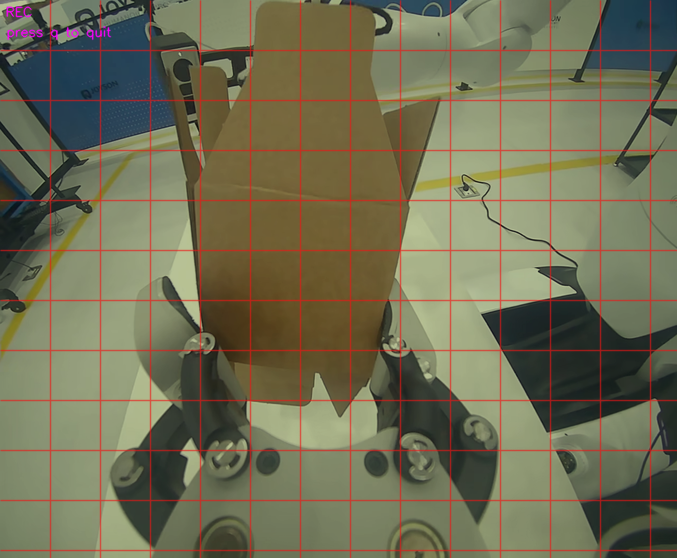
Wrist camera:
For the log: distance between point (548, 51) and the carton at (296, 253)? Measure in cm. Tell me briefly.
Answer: 406.7 cm
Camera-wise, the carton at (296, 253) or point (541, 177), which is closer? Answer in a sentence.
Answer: The carton at (296, 253) is in front.
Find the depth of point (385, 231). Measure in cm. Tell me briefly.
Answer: 8.2 cm.
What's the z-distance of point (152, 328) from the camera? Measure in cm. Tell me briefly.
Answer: Somewhere near 8.1 cm.
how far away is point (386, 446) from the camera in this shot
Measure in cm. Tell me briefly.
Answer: 6.0 cm from the camera.
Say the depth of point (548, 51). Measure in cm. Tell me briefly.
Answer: Around 233.4 cm.
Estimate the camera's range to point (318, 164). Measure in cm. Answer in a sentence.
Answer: Its depth is about 7.5 cm.
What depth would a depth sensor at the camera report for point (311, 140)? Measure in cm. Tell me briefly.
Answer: Depth: 7.4 cm.
